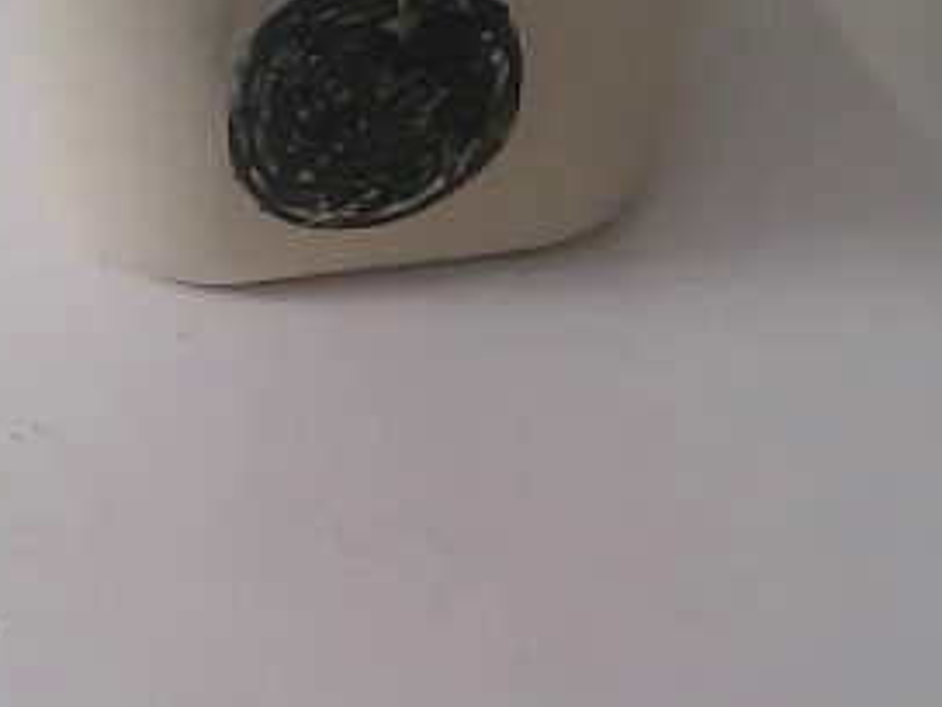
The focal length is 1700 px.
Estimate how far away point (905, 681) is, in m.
0.319
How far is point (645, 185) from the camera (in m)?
0.453
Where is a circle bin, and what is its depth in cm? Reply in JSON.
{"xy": [354, 22], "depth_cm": 36.0}
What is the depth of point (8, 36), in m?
0.520
